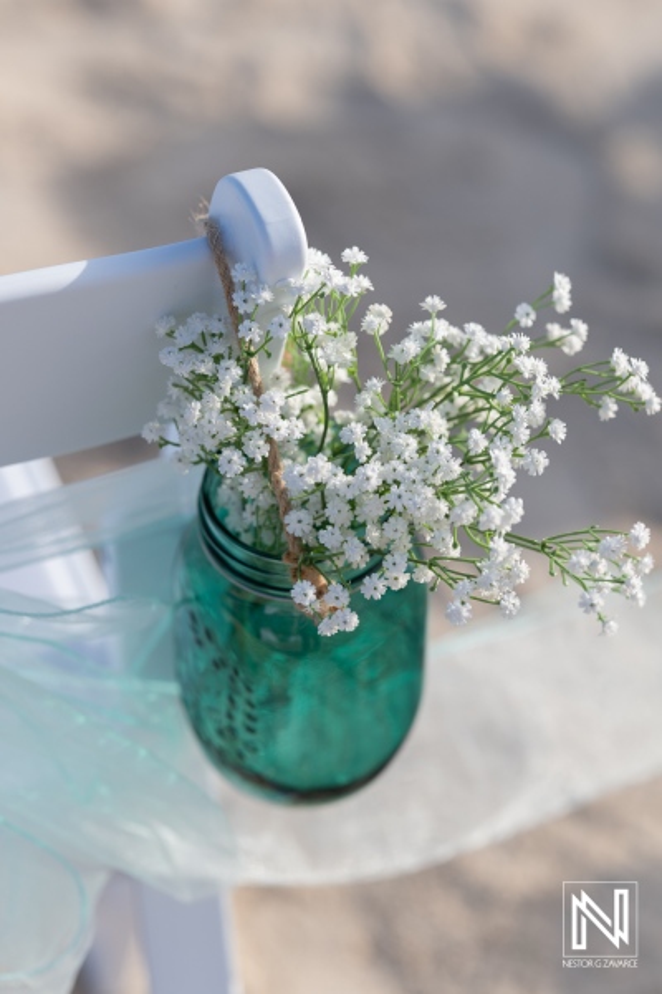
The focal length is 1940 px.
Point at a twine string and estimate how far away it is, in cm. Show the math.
Location: (272, 443)
Opposite edges: (209, 217), (321, 612)
Size in pixels = sqrt((321 - 209)^2 + (612 - 217)^2) = 411 px
Actual size: about 13.6 cm
Depth = focal length * actual size / size in pixels = 1940 * 13.6 / 411 = 64.2 cm
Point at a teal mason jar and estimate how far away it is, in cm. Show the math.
Location: (288, 670)
Opposite edges: (179, 554), (381, 769)
Size in pixels = sqrt((381 - 179)^2 + (769 - 554)^2) = 295 px
Actual size: about 10.9 cm
Depth = focal length * actual size / size in pixels = 1940 * 10.9 / 295 = 71.7 cm
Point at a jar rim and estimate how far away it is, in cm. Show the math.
Location: (250, 557)
Opposite edges: (199, 524), (353, 588)
Size in pixels = sqrt((353 - 199)^2 + (588 - 524)^2) = 167 px
Actual size: about 5.8 cm
Depth = focal length * actual size / size in pixels = 1940 * 5.8 / 167 = 67.4 cm
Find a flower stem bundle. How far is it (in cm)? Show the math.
Location: (393, 441)
Opposite edges: (164, 361), (646, 530)
Size in pixels = sqrt((646 - 164)^2 + (530 - 361)^2) = 511 px
Actual size: about 16.7 cm
Depth = focal length * actual size / size in pixels = 1940 * 16.7 / 511 = 63.4 cm
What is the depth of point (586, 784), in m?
0.865
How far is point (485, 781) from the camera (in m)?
0.859
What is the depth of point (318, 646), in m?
0.690
